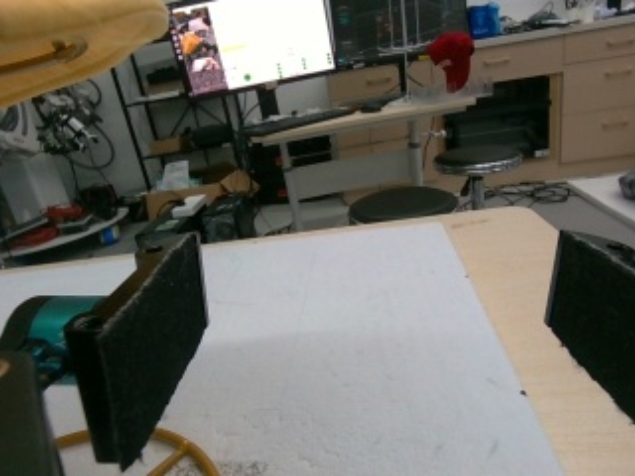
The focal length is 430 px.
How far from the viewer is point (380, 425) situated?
200 mm

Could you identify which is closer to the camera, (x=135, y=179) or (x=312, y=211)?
(x=312, y=211)

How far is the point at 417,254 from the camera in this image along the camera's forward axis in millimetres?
370

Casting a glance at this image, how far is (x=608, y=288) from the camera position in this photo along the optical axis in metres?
0.079

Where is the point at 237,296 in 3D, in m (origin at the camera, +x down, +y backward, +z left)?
(0.048, -0.354, 0.065)

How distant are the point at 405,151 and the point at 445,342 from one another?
184.4 centimetres

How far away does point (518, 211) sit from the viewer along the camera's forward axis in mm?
481

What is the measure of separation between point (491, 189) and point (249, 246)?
2462 mm

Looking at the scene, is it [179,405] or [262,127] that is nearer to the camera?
[179,405]

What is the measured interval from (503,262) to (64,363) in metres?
0.359

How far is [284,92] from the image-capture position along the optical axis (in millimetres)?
2941

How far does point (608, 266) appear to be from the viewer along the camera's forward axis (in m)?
0.079

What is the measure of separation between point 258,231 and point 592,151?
2026 millimetres

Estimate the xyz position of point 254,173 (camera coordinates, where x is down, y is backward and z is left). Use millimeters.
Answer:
(-453, -3050, 436)

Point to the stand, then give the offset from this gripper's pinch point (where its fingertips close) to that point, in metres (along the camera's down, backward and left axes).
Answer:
(163, 451), offset (0.097, -0.098, 0.087)

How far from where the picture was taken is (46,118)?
280.0cm

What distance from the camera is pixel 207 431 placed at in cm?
21.7

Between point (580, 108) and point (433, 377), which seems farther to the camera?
point (580, 108)
